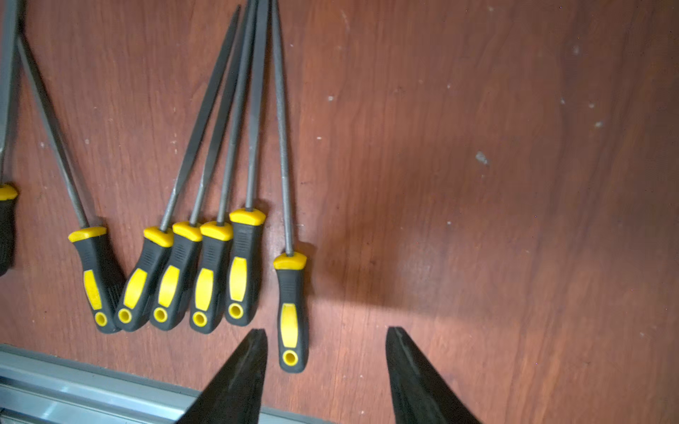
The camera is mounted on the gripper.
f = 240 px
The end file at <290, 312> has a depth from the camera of 123 mm.
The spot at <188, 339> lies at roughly 153 mm from the camera.
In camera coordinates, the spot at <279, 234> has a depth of 132 mm.
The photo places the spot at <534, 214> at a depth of 113 mm.
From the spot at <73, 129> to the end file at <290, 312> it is 158 mm.
